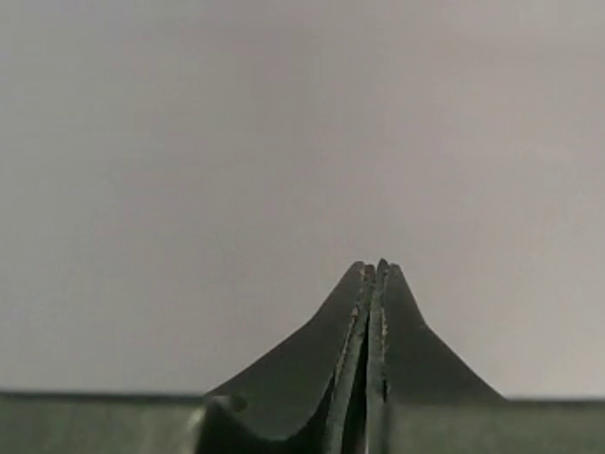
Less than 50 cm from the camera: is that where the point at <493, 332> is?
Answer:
Yes
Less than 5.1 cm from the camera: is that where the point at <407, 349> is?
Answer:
No
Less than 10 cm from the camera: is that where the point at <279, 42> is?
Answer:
No
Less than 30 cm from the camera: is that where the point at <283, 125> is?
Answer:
Yes
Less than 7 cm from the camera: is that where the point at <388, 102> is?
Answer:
No
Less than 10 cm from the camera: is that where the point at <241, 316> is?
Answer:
No
